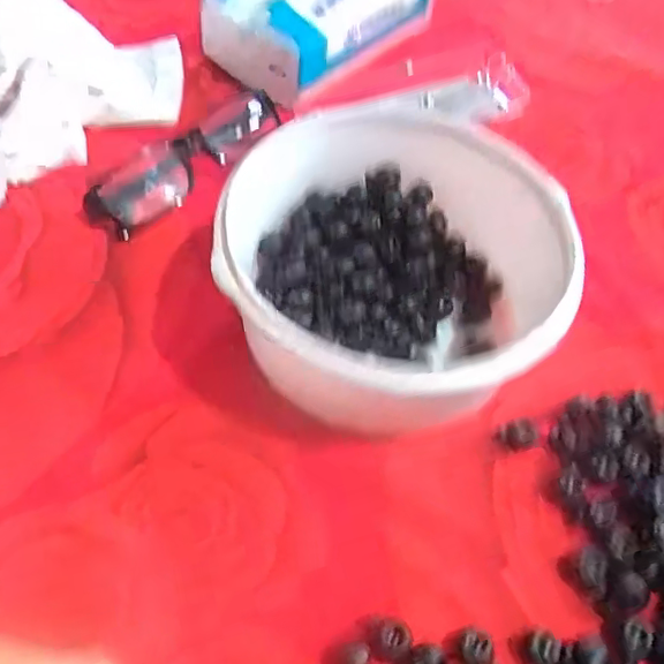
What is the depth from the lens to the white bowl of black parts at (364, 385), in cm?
33.3
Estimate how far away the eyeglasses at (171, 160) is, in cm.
40.8
